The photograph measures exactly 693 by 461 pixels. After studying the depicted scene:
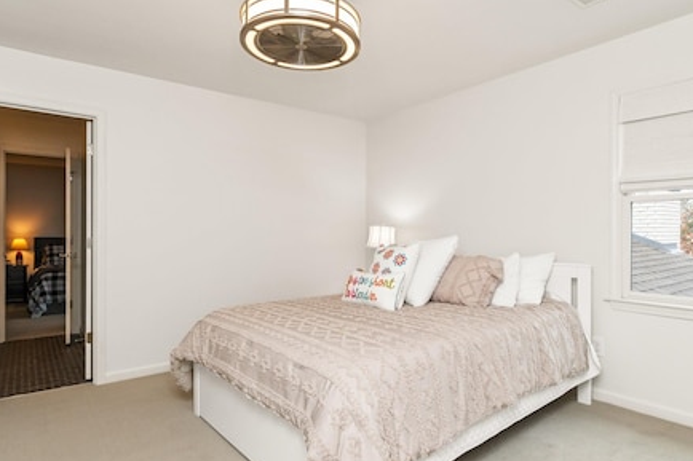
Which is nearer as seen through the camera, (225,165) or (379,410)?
(379,410)

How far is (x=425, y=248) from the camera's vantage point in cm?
338

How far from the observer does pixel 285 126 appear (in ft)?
15.2

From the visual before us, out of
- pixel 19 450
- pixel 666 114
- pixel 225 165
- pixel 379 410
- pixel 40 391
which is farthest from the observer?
pixel 225 165

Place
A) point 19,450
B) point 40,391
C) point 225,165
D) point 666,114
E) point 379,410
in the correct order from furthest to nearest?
1. point 225,165
2. point 40,391
3. point 666,114
4. point 19,450
5. point 379,410

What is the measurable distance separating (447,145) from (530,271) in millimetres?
1550

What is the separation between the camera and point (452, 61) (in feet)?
11.5

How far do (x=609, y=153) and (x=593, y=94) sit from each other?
43cm

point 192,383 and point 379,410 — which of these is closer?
point 379,410

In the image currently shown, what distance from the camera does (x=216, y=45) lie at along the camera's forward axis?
325 cm

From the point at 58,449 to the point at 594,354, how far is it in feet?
10.7

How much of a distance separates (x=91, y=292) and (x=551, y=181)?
11.7 ft

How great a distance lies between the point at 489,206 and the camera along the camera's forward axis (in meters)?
3.90

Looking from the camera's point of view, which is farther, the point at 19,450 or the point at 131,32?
the point at 131,32

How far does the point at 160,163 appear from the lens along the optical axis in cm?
390

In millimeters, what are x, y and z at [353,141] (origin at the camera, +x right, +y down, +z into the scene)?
(86, -949, 5169)

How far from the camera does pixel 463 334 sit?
2227 millimetres

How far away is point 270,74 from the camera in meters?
3.80

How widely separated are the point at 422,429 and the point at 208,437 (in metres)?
1.40

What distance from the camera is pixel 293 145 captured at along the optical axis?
470 cm

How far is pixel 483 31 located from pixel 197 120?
2.40 m

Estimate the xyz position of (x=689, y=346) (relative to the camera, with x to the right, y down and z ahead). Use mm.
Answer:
(2060, 704, 2709)

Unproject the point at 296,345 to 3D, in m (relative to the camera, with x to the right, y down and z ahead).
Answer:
(-0.23, 0.53, 2.08)
